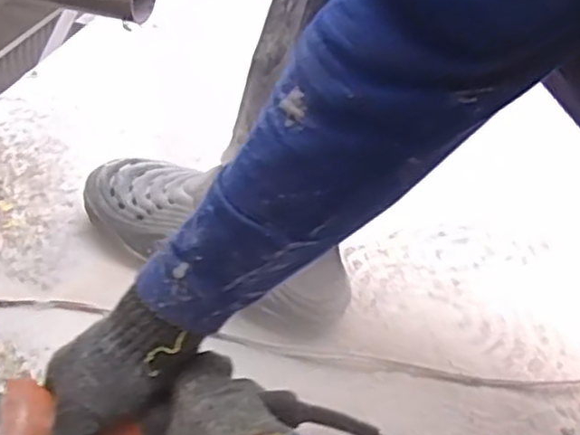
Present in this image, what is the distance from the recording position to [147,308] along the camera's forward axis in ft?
1.323

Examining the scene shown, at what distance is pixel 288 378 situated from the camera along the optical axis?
60.1 cm

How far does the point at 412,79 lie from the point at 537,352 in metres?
0.449

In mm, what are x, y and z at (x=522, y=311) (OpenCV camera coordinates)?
(235, 94, 722)

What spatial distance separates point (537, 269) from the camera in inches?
30.63

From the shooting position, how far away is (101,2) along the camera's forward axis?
1.405 ft

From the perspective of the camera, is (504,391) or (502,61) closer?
(502,61)

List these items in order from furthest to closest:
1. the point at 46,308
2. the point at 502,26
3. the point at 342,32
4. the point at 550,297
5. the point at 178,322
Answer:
1. the point at 550,297
2. the point at 46,308
3. the point at 178,322
4. the point at 342,32
5. the point at 502,26

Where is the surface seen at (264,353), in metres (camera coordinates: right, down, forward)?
(-0.026, 0.123, 0.606)

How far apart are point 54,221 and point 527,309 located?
51.2 centimetres

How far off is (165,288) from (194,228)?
44 millimetres

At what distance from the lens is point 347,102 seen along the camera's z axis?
1.107 ft

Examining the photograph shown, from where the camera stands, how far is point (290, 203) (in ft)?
1.197

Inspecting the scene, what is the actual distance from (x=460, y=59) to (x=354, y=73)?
51 mm

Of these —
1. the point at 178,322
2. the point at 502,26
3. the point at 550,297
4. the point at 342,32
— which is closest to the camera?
the point at 502,26

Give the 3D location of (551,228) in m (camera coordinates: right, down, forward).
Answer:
(0.301, 0.009, 0.812)

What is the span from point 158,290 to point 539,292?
0.493 meters

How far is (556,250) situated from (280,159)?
1.788ft

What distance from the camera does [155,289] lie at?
15.73 inches

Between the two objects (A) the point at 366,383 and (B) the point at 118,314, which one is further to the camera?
(A) the point at 366,383

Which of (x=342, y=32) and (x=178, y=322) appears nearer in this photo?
(x=342, y=32)

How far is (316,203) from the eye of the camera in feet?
1.194

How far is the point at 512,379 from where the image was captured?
25.90 inches
